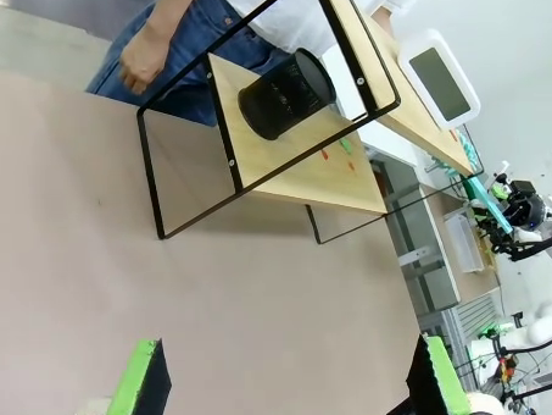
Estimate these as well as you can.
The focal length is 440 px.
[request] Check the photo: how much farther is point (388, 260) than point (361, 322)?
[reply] 25.8 centimeters.
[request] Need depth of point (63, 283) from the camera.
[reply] 46.5 centimeters.
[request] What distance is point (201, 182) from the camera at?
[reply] 74.1 centimeters.
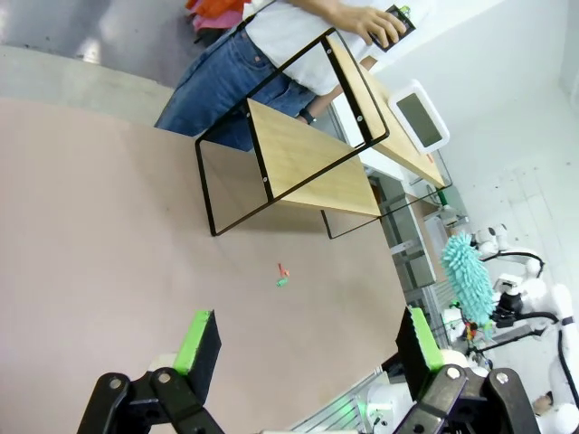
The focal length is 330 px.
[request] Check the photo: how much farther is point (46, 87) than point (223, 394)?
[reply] 67.2 centimeters.
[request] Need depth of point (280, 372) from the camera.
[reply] 60.1 centimeters.
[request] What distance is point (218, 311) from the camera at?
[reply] 55.4 centimeters.
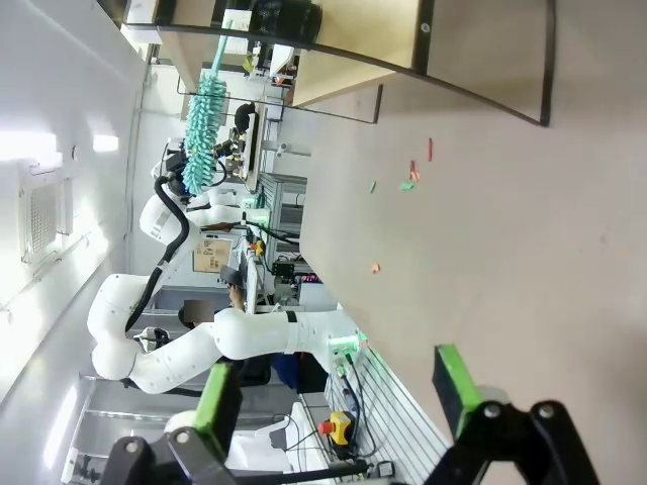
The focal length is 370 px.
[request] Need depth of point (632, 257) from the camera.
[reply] 20.1 centimeters.
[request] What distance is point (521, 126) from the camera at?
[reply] 32.3 centimeters.
